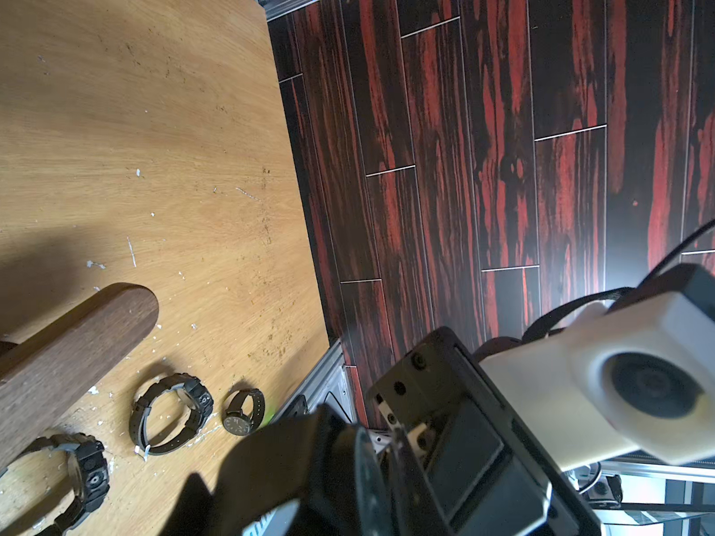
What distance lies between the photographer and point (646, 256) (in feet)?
1.789

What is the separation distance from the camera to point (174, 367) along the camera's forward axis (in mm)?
370

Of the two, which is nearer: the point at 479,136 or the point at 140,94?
the point at 140,94

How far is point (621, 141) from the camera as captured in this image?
51.9 cm

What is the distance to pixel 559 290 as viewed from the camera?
0.604 meters

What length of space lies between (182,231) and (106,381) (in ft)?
0.589

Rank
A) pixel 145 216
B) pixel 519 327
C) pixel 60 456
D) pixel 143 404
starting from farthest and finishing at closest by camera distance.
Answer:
pixel 519 327, pixel 145 216, pixel 143 404, pixel 60 456

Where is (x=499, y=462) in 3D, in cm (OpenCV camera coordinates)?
(5.8, 7.4, 12.1)

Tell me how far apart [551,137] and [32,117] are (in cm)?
70.6

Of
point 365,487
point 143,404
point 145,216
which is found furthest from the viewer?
point 145,216

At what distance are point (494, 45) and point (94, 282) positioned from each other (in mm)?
687

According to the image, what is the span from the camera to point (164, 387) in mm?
329

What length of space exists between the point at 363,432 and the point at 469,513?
0.054 m

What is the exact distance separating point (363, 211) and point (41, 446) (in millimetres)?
582

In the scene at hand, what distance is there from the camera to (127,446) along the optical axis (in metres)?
0.314

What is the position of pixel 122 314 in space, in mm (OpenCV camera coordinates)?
(-189, 35, 243)

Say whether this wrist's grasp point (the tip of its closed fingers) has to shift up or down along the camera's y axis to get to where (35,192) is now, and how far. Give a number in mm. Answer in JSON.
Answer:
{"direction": "up", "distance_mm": 113}

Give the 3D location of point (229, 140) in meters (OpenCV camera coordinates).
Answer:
(-0.206, -0.192, 0.490)

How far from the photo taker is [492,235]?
2.026 feet

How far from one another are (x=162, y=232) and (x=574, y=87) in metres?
0.684

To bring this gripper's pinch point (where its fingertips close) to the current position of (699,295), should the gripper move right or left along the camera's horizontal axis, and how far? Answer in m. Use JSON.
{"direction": "right", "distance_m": 0.100}

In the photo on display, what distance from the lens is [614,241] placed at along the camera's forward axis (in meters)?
0.555

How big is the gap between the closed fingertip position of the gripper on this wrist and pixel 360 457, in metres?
0.010

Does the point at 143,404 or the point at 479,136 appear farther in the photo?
the point at 479,136

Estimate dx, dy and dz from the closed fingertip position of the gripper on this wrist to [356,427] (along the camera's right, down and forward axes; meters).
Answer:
(-0.002, -0.003, 0.003)

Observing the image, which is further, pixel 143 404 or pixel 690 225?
pixel 690 225

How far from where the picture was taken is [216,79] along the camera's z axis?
0.472m
